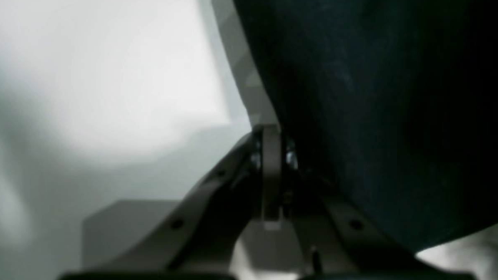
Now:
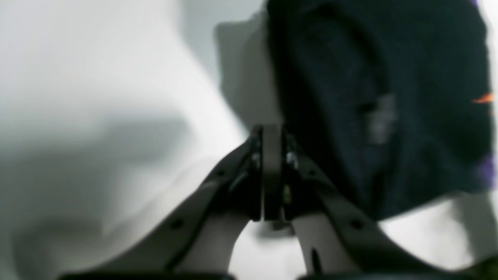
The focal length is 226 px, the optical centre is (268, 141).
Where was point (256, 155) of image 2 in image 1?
on the gripper
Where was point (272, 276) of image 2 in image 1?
out of view
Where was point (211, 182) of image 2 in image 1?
on the gripper
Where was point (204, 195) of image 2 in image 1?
on the gripper
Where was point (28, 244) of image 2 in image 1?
out of view
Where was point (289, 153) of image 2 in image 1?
on the gripper
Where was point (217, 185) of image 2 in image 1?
on the gripper
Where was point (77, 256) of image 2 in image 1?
out of view
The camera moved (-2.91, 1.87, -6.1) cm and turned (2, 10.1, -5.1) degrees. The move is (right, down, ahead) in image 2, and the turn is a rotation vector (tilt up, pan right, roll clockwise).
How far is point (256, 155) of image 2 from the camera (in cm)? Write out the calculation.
Same point in image 1: it moves with the camera, so can't triangulate
Depth ~ 9.4 cm
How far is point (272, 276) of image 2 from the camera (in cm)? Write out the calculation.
Same point in image 1: out of view, so can't triangulate
Depth ~ 16.8 cm
